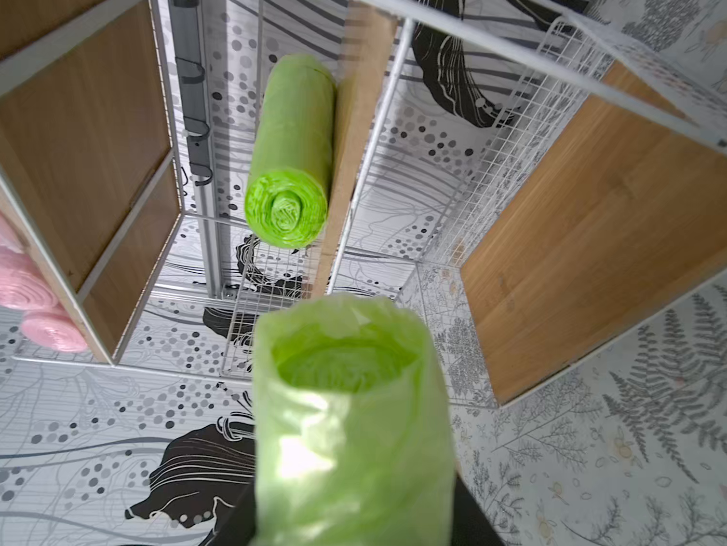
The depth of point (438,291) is 570 mm.
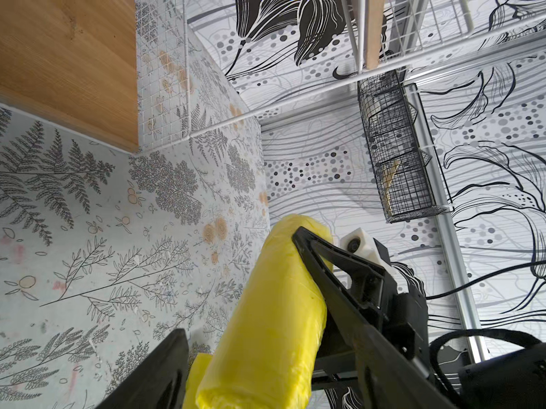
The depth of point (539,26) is 559 mm.
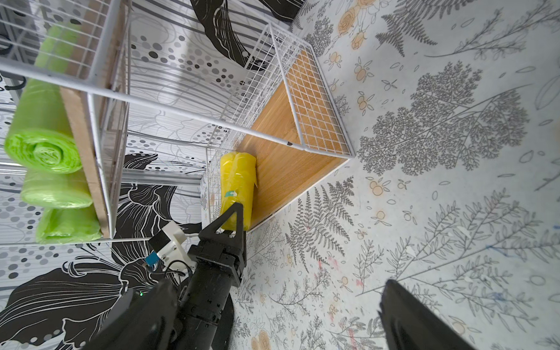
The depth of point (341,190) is 267 mm.
